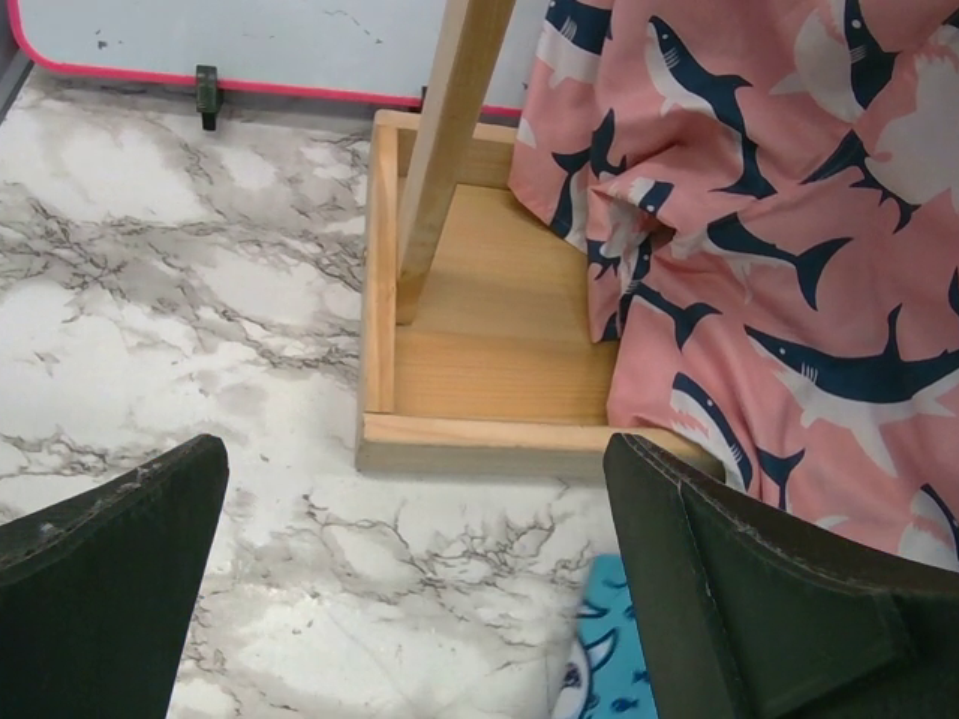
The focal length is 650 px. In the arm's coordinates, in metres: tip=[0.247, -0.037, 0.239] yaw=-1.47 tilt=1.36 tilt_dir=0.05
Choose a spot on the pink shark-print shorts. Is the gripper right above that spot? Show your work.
Pink shark-print shorts: at (800, 158)
Spot straight below the gripper: (349, 595)
Offset right in the image ≈ 0.236 m
Offset up in the image ≈ 0.227 m
Image right, in the arm's axes = (cos(yaw), sin(yaw)) = (cos(-1.47), sin(-1.47)) = (0.101, -0.995)
Image up, in the arm's axes = (-sin(yaw), cos(yaw)) = (0.995, 0.101)
Move = offset right × image right + offset up × image up = 0.236 × (0.101, -0.995) + 0.227 × (0.995, 0.101) = (0.250, -0.212) m
Target = tip + move = (0.247, -0.037) + (0.250, -0.212) = (0.497, -0.249) m
Distance to move = √(0.250² + (-0.212)²) = 0.328 m
Lined up (within 0.02 m)? 0.328 ≥ 0.02, so no
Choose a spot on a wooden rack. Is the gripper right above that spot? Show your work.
Wooden rack: at (486, 370)
Spot straight below the gripper: (349, 595)
Offset right in the image ≈ 0.078 m
Offset up in the image ≈ 0.140 m
Image right, in the arm's axes = (cos(yaw), sin(yaw)) = (cos(-1.47), sin(-1.47)) = (0.101, -0.995)
Image up, in the arm's axes = (-sin(yaw), cos(yaw)) = (0.995, 0.101)
Move = offset right × image right + offset up × image up = 0.078 × (0.101, -0.995) + 0.140 × (0.995, 0.101) = (0.147, -0.063) m
Target = tip + move = (0.247, -0.037) + (0.147, -0.063) = (0.394, -0.100) m
Distance to move = √(0.147² + (-0.063)²) = 0.160 m
Lined up (within 0.02 m)? 0.160 ≥ 0.02, so no
